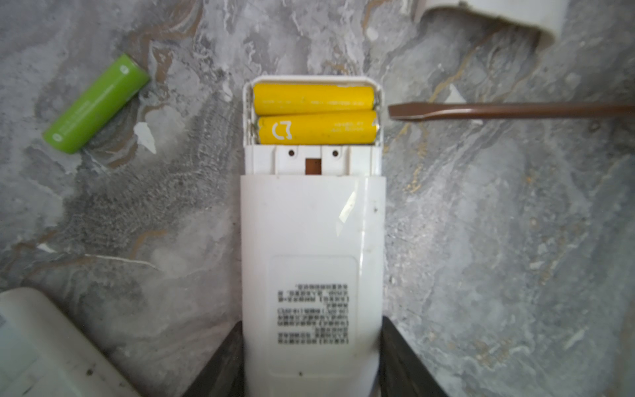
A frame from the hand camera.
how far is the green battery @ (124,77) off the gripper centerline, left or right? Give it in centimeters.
Left: 6.8cm.
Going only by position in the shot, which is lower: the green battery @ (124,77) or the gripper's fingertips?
The gripper's fingertips.
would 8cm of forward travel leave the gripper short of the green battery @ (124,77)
Nope.
